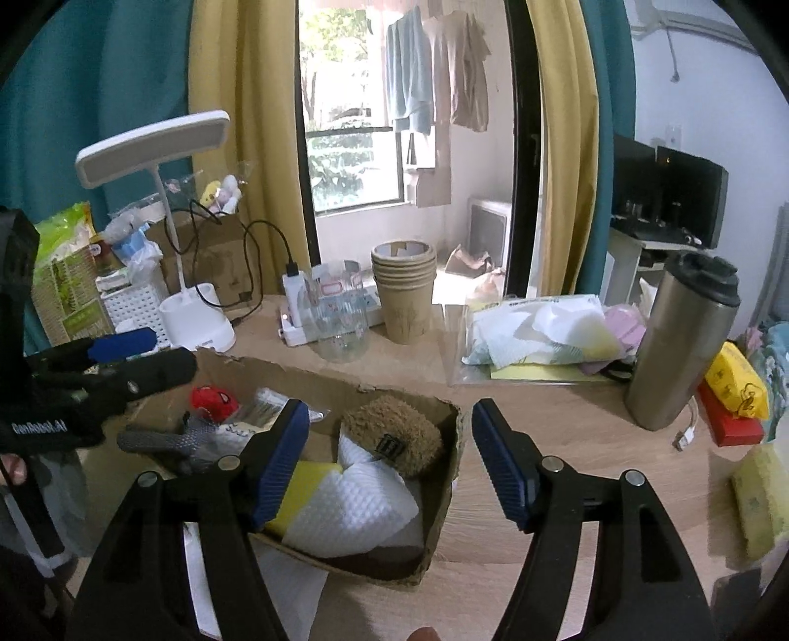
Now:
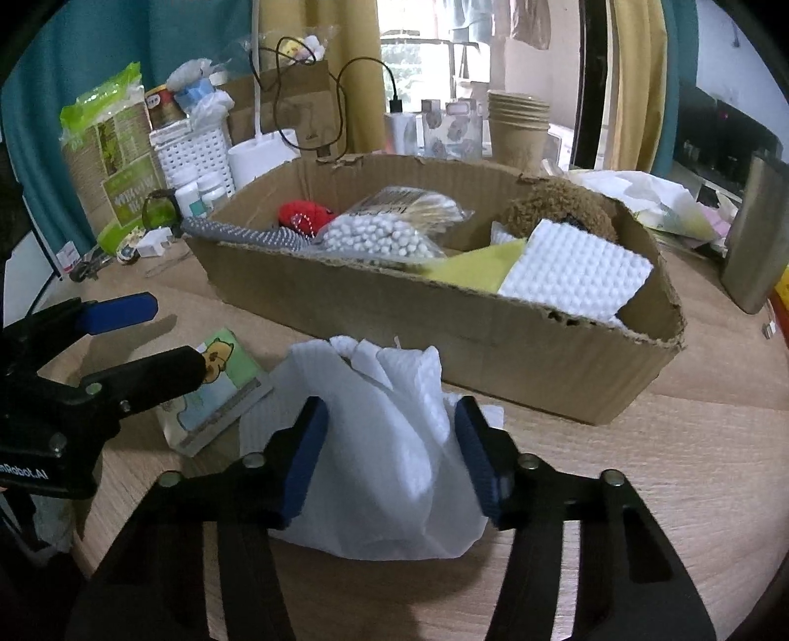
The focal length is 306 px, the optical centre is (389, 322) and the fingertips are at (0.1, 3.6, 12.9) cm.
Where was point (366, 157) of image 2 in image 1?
[246, 357]
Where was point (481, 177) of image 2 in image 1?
[329, 385]
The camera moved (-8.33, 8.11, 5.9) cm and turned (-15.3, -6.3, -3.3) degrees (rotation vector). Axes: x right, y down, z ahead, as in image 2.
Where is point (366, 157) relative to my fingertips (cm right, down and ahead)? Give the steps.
Match in image 1: (246, 357)
Lens distortion: too large to triangulate
Estimated depth ~ 20.3 cm
Right of the camera ~ -1.7 cm
Down from the camera ~ -12.3 cm
Offset = (right, down, depth) - fingertips = (-1.7, -12.3, 20.3) - (0.1, 3.6, 12.9) = (-1.8, -15.9, 7.4) cm
Between the fingers? no
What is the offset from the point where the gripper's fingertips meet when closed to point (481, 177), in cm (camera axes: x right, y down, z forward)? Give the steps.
Match in image 1: (329, 385)
Lens distortion: too large to triangulate
Estimated depth ~ 17.9 cm
Right of the camera ~ 6.1 cm
Down from the camera ~ -9.6 cm
Offset = (right, down, depth) - fingertips = (6.1, -9.6, 17.9) - (0.1, 3.6, 12.9) = (6.0, -13.2, 5.0) cm
Between the fingers? no
